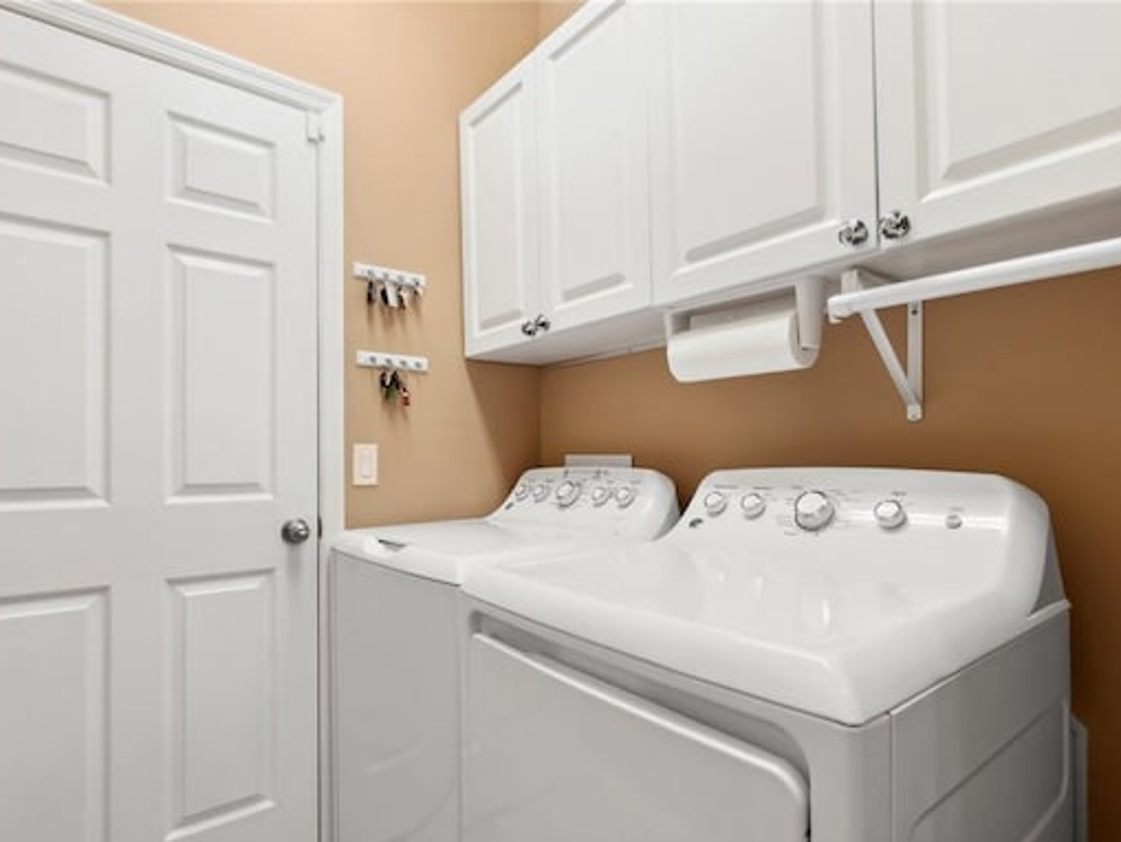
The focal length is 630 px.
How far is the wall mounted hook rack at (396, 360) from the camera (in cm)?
190.3
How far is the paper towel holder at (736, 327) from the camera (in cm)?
125.8
